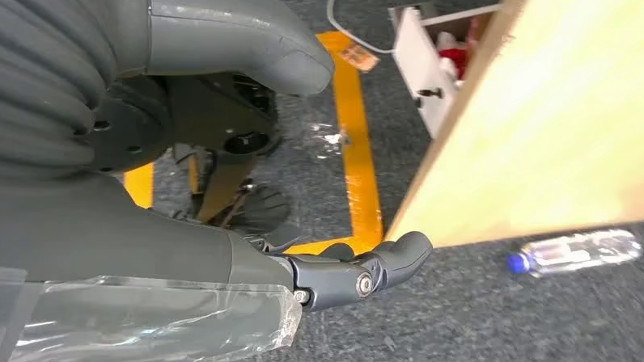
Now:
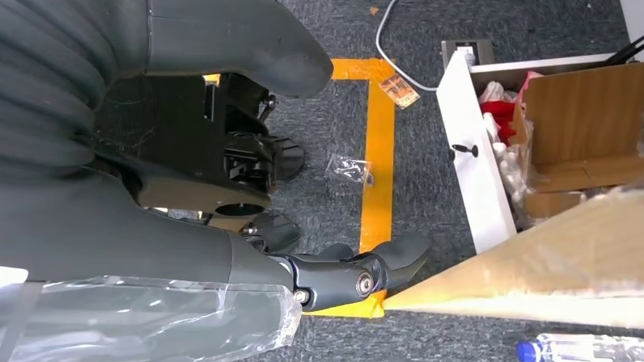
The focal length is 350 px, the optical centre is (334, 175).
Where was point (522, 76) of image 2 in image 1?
[466, 26]
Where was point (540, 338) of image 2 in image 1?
[524, 249]
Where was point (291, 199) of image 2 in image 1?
[276, 171]
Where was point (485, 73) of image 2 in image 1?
[435, 25]
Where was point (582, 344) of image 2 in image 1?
[560, 246]
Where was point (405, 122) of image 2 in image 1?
[370, 84]
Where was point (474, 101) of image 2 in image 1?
[430, 49]
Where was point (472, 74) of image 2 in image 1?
[423, 27]
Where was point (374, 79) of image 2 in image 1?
[333, 50]
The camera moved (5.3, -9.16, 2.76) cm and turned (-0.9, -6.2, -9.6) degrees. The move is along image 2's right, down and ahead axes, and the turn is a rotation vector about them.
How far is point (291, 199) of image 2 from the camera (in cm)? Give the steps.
Same point in image 1: (276, 171)
Lens distortion: small
With the camera's turn undone = (276, 171) rotated by (0.9, 6.2, 9.6) degrees = (316, 159)
Parallax in y = 159 - 199 = -40 px
Pixels from centre = 159 - 175 = -16 px
Depth = (focal length · move down - pixels from centre · move ahead) / parallax = (350 · (-9.16) - (-16) · 2.76) / (-40) = (-3206 - (-44.16)) / (-40) = -3161.84 / (-40) = 79.0 cm
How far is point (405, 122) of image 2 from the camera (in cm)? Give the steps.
Same point in image 1: (370, 84)
Lens distortion: small
With the camera's turn undone = (370, 84) rotated by (0.9, 6.2, 9.6) degrees = (425, 87)
Parallax in y = 87 - 122 = -35 px
Pixels from centre = 87 - 175 = -88 px
Depth = (focal length · move down - pixels from centre · move ahead) / parallax = (350 · (-9.16) - (-88) · 2.76) / (-35) = (-3206 - (-242.88)) / (-35) = -2963.12 / (-35) = 84.7 cm
